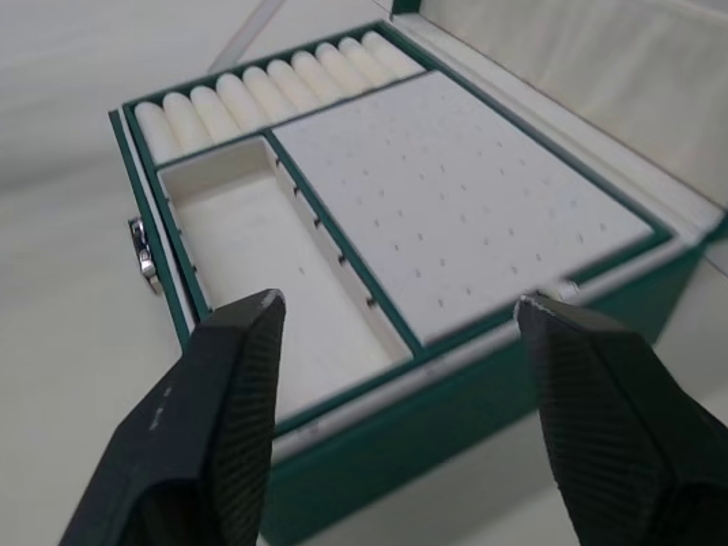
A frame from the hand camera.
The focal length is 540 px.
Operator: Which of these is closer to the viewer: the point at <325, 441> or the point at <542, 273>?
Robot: The point at <325, 441>, I think.
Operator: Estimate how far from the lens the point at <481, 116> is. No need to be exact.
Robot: It's 10 inches away.
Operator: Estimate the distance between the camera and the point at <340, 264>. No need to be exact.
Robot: Approximately 8 inches.
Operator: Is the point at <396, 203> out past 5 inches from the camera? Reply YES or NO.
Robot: YES
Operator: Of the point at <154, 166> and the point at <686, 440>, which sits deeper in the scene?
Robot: That would be the point at <154, 166>.
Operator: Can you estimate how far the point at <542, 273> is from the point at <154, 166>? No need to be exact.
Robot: My estimate is 7 inches.
